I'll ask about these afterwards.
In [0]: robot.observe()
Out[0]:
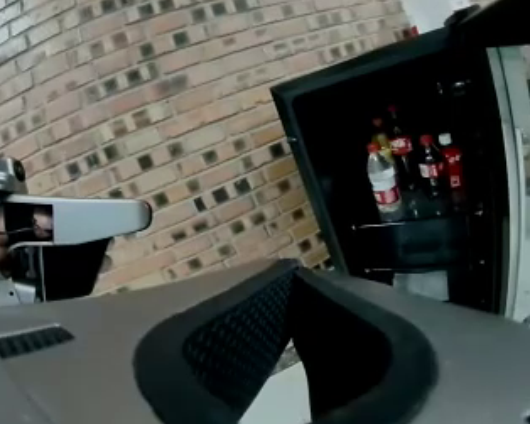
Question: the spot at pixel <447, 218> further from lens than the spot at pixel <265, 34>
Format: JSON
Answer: {"answer": false}

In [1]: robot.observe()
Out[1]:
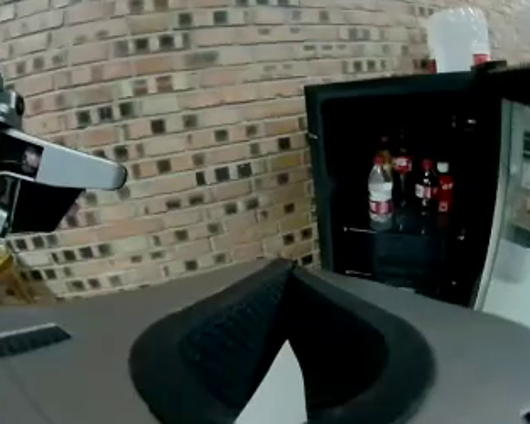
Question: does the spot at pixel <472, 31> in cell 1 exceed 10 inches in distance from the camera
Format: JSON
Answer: {"answer": true}

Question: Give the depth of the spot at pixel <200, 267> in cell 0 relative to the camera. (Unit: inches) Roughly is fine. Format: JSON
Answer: {"answer_in": 34}

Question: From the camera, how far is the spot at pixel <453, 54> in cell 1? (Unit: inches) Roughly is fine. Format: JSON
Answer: {"answer_in": 26}

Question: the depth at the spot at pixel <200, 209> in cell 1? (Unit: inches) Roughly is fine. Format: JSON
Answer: {"answer_in": 33}

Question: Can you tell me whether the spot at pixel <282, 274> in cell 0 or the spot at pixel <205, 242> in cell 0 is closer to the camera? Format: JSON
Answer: {"answer": "spot at pixel <282, 274> in cell 0"}

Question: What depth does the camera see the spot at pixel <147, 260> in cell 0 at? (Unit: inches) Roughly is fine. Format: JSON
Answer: {"answer_in": 33}

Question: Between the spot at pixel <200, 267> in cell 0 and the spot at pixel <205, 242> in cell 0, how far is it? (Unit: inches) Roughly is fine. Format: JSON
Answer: {"answer_in": 4}

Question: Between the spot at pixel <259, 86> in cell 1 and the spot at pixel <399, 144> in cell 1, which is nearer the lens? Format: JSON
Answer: {"answer": "spot at pixel <399, 144> in cell 1"}

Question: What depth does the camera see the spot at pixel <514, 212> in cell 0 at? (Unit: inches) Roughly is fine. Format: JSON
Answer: {"answer_in": 12}

